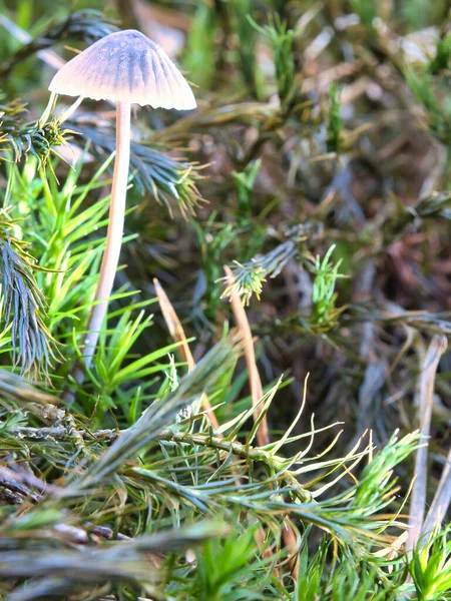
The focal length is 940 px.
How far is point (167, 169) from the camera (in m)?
0.137
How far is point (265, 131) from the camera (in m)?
0.164
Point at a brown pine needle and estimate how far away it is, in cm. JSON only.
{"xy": [250, 362], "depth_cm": 13.5}
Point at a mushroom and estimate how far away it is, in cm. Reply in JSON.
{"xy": [124, 86], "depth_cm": 11.1}
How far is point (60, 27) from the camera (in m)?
0.156
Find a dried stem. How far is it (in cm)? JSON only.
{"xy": [424, 431], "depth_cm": 13.9}
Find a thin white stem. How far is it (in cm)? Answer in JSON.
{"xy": [112, 232], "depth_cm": 12.2}
